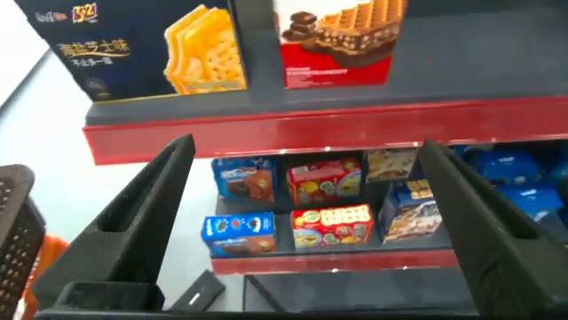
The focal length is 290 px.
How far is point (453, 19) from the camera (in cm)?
33.8
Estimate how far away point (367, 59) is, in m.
0.253
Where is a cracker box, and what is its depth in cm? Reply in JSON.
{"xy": [152, 44], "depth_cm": 24.4}
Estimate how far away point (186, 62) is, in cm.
25.8
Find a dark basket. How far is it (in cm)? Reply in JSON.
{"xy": [13, 232], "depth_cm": 29.9}
